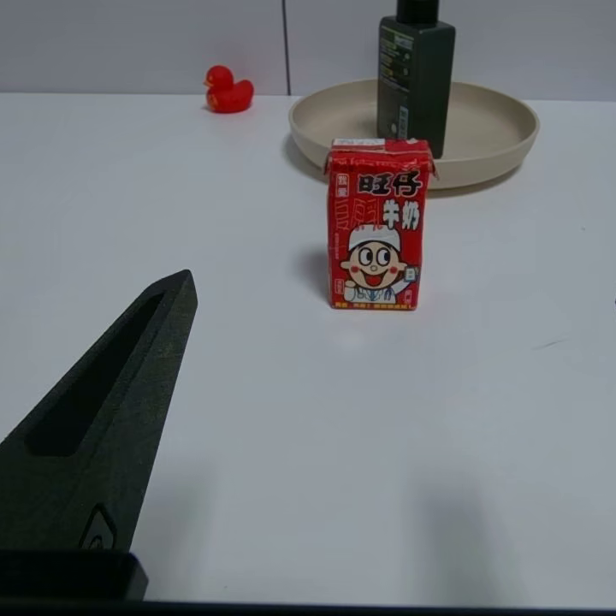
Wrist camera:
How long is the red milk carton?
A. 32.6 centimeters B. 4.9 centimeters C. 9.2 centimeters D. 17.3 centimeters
C.
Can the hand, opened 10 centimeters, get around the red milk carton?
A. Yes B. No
A.
